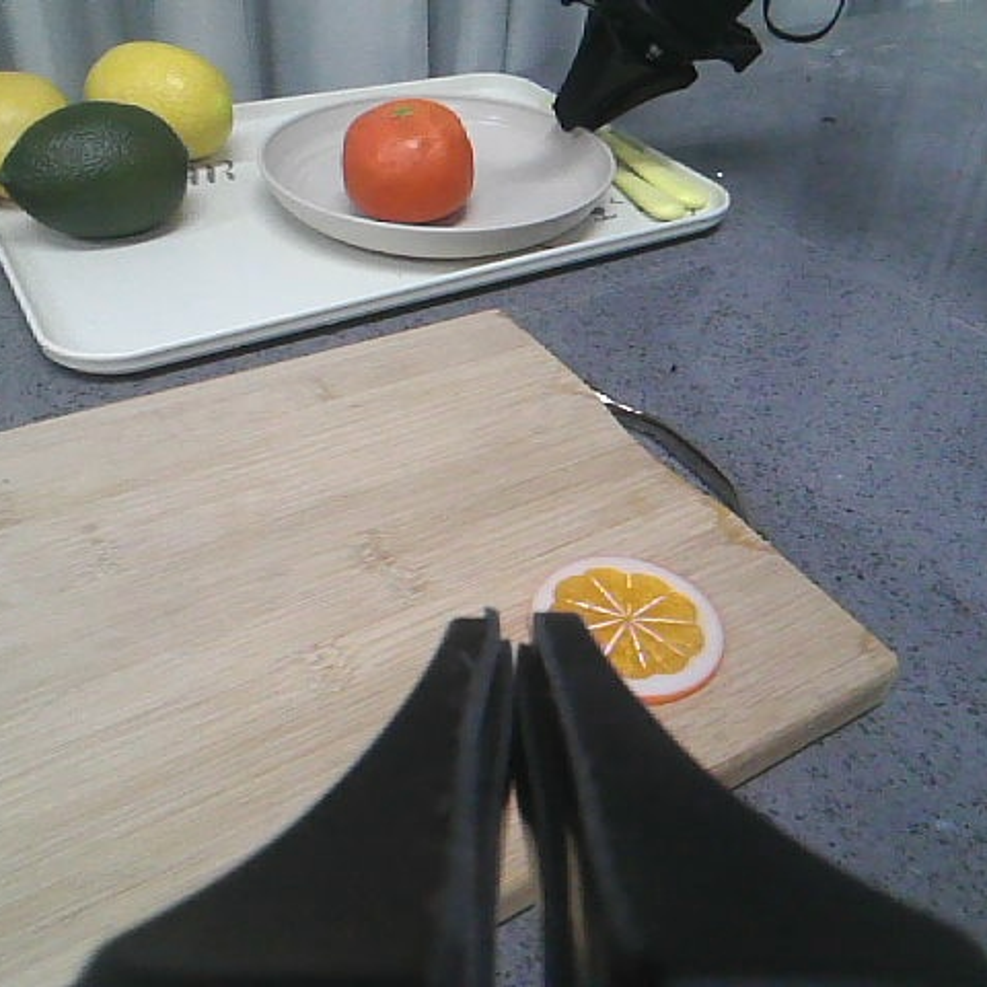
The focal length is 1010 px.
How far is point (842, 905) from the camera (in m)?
0.07
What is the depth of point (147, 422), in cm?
37.9
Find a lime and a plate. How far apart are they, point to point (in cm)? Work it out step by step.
Lime: pixel (97, 169), depth: about 48.1 cm
Plate: pixel (541, 175), depth: about 61.8 cm
Difference in the image plane: about 21.7 cm
Depth difference = 61.8 - 48.1 = 13.7 cm
Straight-line distance = sqrt(difference in the image plane^2 + depth difference^2) = sqrt(21.7^2 + 13.7^2) = 25.7 cm
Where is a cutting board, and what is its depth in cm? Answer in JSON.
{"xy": [144, 615], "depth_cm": 30.4}
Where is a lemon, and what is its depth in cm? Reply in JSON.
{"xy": [157, 77], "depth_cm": 56.0}
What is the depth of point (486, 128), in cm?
64.5
